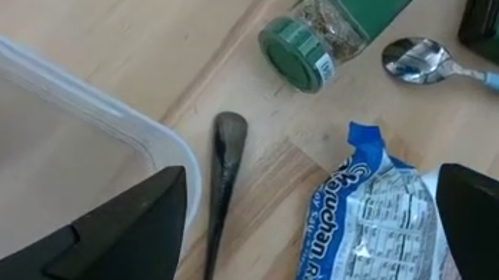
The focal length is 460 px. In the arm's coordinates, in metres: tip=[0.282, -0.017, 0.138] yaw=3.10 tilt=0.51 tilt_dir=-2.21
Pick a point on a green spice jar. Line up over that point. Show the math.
Green spice jar: pixel (345, 12)
Going straight down, the gripper lands at: (206, 156)
Gap right in the image ≈ 0.063 m
Gap up in the image ≈ 0.075 m
Image right, in the arm's axes = (cos(yaw), sin(yaw)) = (cos(3.10), sin(3.10)) = (-0.999, 0.042)
Image up, in the arm's axes = (-sin(yaw), cos(yaw)) = (-0.042, -0.999)
Move = gap right × image right + gap up × image up = 0.063 × (-0.999, 0.042) + 0.075 × (-0.042, -0.999) = (-0.066, -0.072) m
New position = tip + move = (0.282, -0.017) + (-0.066, -0.072) = (0.216, -0.089) m
Distance to move = √((-0.066)² + (-0.072)²) = 0.098 m
Lined up already (within 0.02 m)? 0.098 ≥ 0.02, so no
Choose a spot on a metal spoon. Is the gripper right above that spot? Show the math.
Metal spoon: pixel (230, 126)
Going straight down, the gripper lands at: (206, 156)
Gap right in the image ≈ 0.012 m
Gap up in the image ≈ 0.017 m
Image right, in the arm's axes = (cos(yaw), sin(yaw)) = (cos(3.10), sin(3.10)) = (-0.999, 0.042)
Image up, in the arm's axes = (-sin(yaw), cos(yaw)) = (-0.042, -0.999)
Move = gap right × image right + gap up × image up = 0.012 × (-0.999, 0.042) + 0.017 × (-0.042, -0.999) = (-0.013, -0.016) m
New position = tip + move = (0.282, -0.017) + (-0.013, -0.016) = (0.269, -0.033) m
Distance to move = √((-0.013)² + (-0.016)²) = 0.021 m
Lined up (within 0.02 m)? 0.021 ≥ 0.02, so no
